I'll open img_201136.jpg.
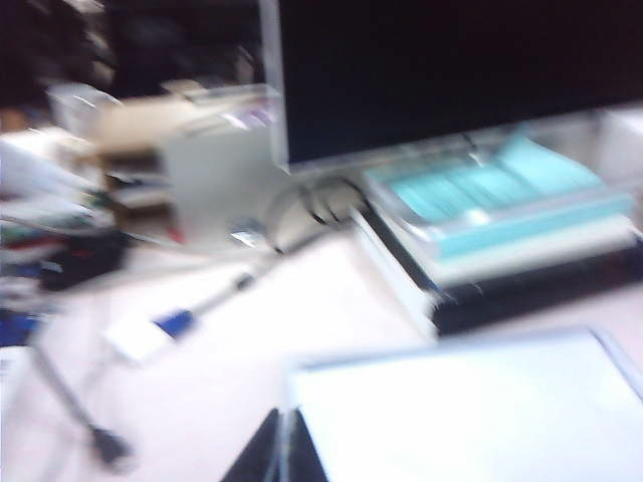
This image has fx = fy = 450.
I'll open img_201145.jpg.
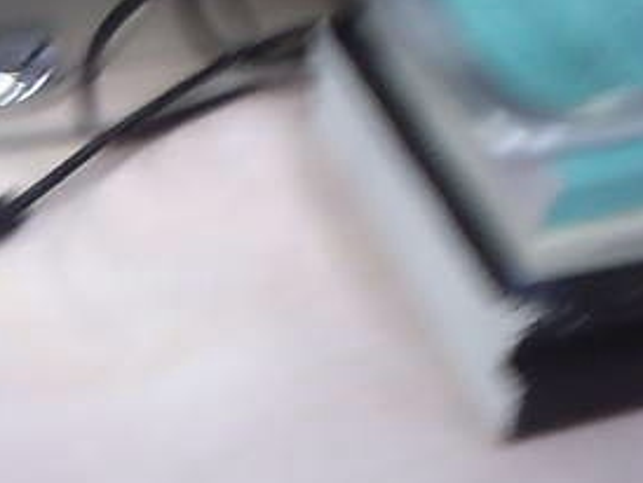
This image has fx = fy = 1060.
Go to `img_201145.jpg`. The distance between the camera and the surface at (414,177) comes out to 45 centimetres.
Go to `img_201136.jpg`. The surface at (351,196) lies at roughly 64 centimetres from the camera.
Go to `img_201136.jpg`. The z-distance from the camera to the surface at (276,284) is 56 centimetres.
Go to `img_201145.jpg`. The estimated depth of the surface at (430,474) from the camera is 40 centimetres.
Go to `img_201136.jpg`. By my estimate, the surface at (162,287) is 55 centimetres from the camera.
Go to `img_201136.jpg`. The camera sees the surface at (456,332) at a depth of 47 centimetres.
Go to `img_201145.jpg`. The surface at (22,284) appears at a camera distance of 44 centimetres.
